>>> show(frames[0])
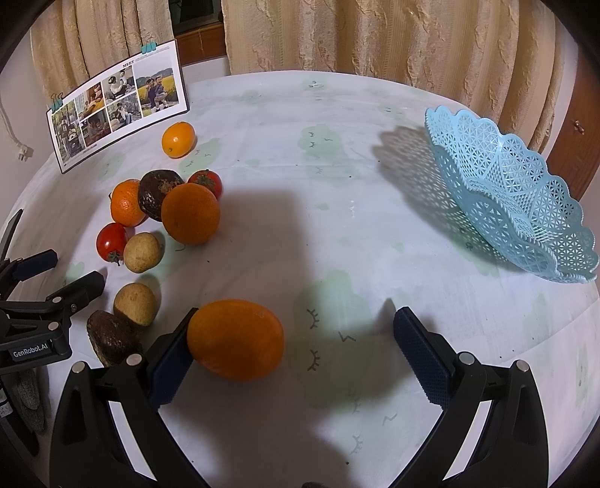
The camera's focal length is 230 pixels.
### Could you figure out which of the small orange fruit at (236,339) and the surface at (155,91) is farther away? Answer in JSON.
{"answer": "surface at (155,91)"}

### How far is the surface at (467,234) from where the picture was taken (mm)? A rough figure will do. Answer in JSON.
{"answer_mm": 146}

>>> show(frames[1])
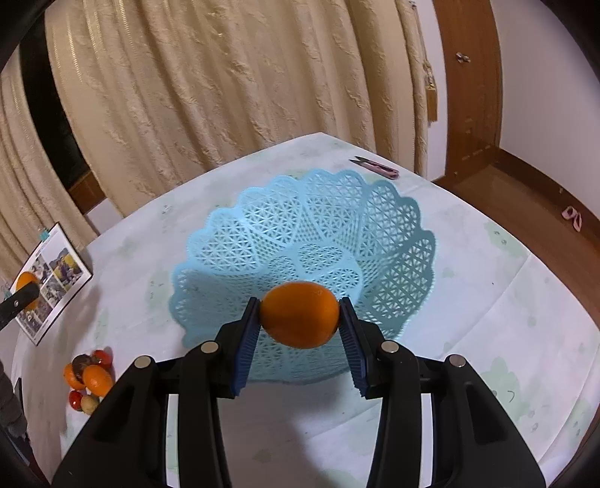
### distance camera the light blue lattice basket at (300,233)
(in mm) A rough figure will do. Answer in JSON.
{"answer_mm": 255}

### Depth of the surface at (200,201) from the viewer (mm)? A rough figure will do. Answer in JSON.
{"answer_mm": 392}

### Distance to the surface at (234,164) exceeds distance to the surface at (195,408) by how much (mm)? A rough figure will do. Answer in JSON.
{"answer_mm": 400}

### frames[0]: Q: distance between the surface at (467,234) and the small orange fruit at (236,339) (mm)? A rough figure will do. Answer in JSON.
{"answer_mm": 176}

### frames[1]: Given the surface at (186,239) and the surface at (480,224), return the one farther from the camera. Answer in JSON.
{"answer": "surface at (186,239)"}

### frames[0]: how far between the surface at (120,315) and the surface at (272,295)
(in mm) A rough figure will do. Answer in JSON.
{"answer_mm": 87}

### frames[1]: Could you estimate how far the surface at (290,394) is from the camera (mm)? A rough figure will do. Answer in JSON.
{"answer_mm": 143}

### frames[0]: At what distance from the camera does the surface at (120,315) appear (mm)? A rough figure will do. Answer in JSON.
{"answer_mm": 93}

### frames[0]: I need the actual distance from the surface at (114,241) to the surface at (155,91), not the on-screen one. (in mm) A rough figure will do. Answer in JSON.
{"answer_mm": 307}

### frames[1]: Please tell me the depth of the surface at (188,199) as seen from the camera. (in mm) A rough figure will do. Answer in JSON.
{"answer_mm": 415}

